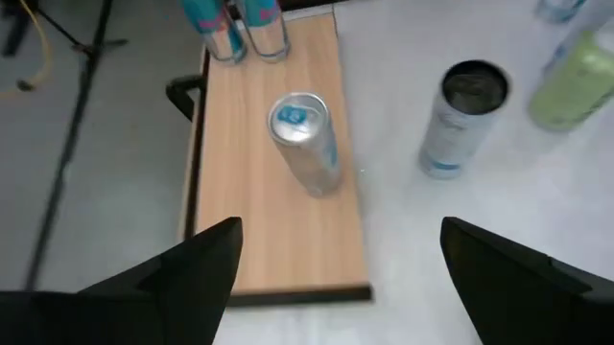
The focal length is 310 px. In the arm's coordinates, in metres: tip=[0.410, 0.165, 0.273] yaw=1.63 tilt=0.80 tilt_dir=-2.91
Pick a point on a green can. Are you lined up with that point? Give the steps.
Green can: at (574, 92)
Going straight down, the gripper lands at: (360, 287)
Error right in the picture: about 0.240 m
Error up in the picture: about 0.188 m
Picture right, in the arm's axes = (cos(yaw), sin(yaw)) = (cos(1.63), sin(1.63)) = (-0.059, 0.998)
Picture up, in the arm's axes = (-sin(yaw), cos(yaw)) = (-0.998, -0.059)
Move = error right * picture right + error up * picture up = 0.240 * (-0.059, 0.998) + 0.188 * (-0.998, -0.059) = (-0.202, 0.228) m
Target = tip + move = (0.410, 0.165) + (-0.202, 0.228) = (0.208, 0.393) m
Distance to move = sqrt((-0.202)^2 + 0.228^2) = 0.305 m
Lined up (within 0.02 m)? 0.305 >= 0.02, so no
